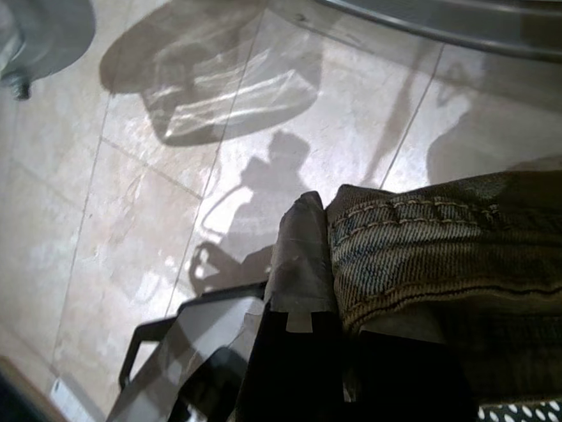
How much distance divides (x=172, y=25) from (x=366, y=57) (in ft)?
1.382

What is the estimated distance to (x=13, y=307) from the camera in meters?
1.260

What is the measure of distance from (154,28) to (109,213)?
438mm

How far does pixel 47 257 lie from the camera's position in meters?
1.139

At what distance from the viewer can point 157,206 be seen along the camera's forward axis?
36.28 inches

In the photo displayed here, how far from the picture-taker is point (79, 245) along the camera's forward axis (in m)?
1.067

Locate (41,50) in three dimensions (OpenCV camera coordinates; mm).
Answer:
(-283, -190, 491)

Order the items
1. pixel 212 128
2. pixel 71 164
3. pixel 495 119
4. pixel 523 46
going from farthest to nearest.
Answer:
pixel 71 164
pixel 212 128
pixel 495 119
pixel 523 46

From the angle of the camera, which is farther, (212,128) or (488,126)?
(212,128)

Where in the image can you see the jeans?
(499, 243)

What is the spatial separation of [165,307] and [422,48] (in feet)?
2.468

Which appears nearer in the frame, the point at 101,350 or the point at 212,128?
the point at 212,128

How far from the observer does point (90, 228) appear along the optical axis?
1040mm

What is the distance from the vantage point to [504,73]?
561 millimetres

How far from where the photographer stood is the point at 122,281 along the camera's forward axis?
39.65 inches

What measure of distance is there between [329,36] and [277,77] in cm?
11.6

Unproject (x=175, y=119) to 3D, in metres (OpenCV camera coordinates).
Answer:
(-0.221, -0.192, 0.866)

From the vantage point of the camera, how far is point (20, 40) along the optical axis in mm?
458
